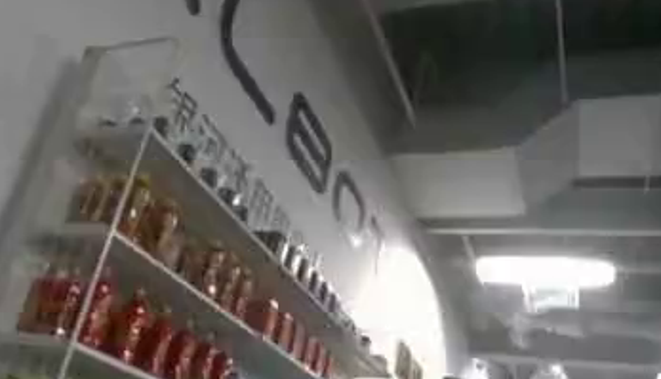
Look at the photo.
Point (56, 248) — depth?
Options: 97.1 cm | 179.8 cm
179.8 cm
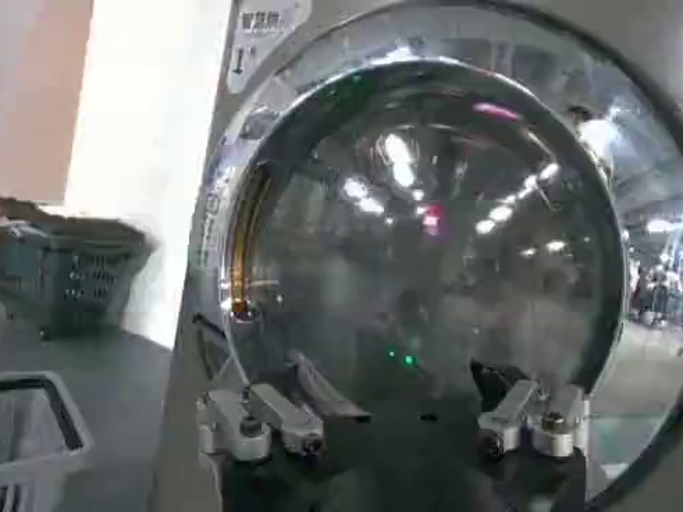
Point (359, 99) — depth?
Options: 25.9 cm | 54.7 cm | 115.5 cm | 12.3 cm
54.7 cm
